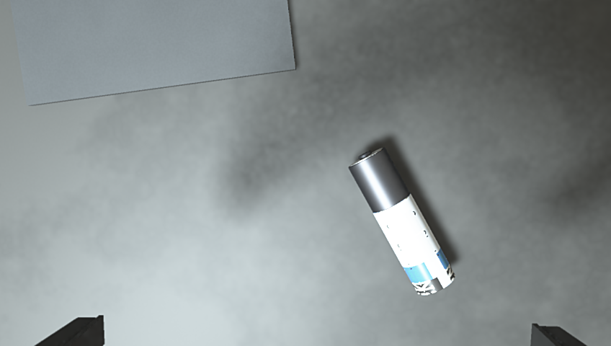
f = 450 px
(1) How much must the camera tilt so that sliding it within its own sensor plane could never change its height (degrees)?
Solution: 7 deg
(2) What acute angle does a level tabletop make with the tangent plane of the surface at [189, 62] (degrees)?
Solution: 0 deg
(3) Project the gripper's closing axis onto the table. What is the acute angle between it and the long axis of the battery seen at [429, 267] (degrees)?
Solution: 60 deg
